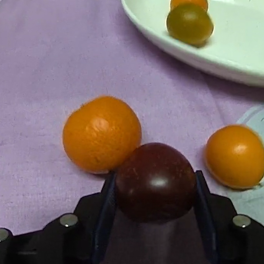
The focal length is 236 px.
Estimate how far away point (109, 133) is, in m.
0.11
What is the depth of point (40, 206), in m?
0.12
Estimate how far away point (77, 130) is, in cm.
11.3
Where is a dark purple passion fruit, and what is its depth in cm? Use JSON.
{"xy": [154, 182], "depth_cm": 9.7}
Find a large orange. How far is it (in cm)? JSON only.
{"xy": [101, 134], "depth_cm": 11.2}
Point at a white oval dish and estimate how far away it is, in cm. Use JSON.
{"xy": [254, 69], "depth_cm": 14.6}
